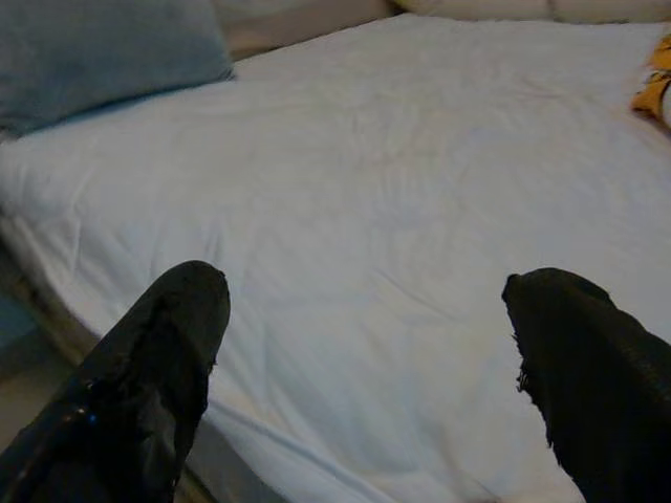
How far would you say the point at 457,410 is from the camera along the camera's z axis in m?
0.239

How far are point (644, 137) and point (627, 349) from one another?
52.5 cm

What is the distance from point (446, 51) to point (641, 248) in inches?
26.21

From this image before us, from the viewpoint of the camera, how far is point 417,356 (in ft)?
0.876

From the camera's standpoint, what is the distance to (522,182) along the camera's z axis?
16.49 inches

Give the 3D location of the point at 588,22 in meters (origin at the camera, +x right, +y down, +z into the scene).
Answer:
(0.591, -0.524, 0.990)

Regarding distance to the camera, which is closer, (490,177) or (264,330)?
(264,330)

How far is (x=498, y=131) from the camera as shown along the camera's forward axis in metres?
0.520

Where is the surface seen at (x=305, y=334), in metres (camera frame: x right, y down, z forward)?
(-0.020, 0.060, 0.293)

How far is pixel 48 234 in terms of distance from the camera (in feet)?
1.482

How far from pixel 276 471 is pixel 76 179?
423 mm

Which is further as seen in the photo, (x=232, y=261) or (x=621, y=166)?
(x=621, y=166)

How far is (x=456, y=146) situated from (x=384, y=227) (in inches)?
7.32

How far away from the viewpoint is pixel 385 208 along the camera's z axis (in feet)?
1.310

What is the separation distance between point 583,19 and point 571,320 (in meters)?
1.209

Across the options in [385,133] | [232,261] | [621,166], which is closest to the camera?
[232,261]

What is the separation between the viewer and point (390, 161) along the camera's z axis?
47.4 cm

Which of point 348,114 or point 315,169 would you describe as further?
point 348,114

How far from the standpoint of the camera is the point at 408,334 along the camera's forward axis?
0.281 metres

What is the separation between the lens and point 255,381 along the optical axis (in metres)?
0.284

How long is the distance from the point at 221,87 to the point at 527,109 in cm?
51.1

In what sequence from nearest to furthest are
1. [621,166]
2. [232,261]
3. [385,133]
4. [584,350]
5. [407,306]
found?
1. [584,350]
2. [407,306]
3. [232,261]
4. [621,166]
5. [385,133]

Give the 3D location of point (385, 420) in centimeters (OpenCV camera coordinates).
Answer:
(2.9, 10.0, 24.5)
